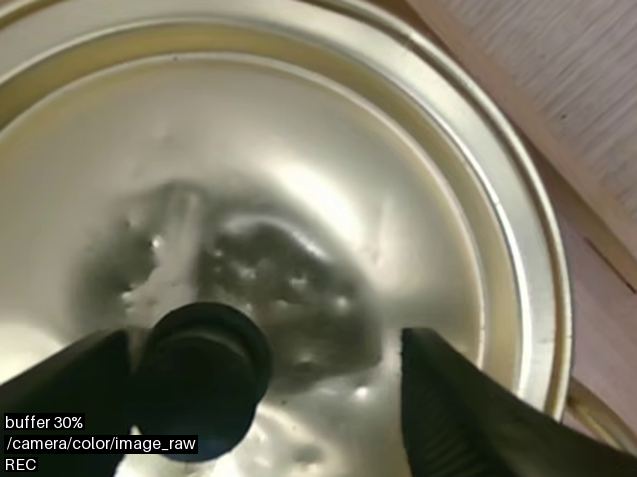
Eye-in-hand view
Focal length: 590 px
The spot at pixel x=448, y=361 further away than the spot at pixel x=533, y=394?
no
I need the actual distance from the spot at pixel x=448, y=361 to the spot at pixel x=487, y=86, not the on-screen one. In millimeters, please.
about 105 mm
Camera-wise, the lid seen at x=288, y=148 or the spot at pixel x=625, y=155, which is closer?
the lid seen at x=288, y=148
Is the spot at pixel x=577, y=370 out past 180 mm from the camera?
yes
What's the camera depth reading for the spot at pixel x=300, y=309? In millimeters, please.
about 142 mm
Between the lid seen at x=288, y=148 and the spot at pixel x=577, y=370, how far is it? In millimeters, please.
about 150 mm
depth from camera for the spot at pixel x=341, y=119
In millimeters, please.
about 139 mm
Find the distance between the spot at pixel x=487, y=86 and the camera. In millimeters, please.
about 180 mm
